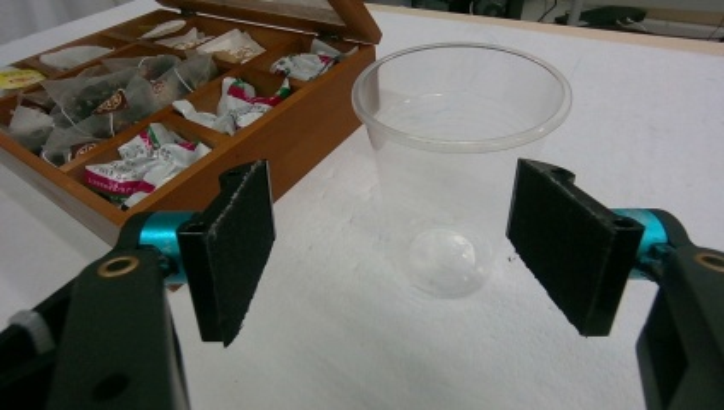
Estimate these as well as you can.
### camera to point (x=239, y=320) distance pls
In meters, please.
Point (x=239, y=320) sits about 0.085 meters away.

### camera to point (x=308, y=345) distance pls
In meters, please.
Point (x=308, y=345) sits about 0.160 meters away.

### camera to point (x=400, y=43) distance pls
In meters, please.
Point (x=400, y=43) sits about 0.384 meters away.

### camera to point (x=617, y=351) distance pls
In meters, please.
Point (x=617, y=351) sits about 0.147 meters away.

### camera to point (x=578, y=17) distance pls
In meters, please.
Point (x=578, y=17) sits about 1.484 meters away.

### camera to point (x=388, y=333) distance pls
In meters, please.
Point (x=388, y=333) sits about 0.161 meters away.

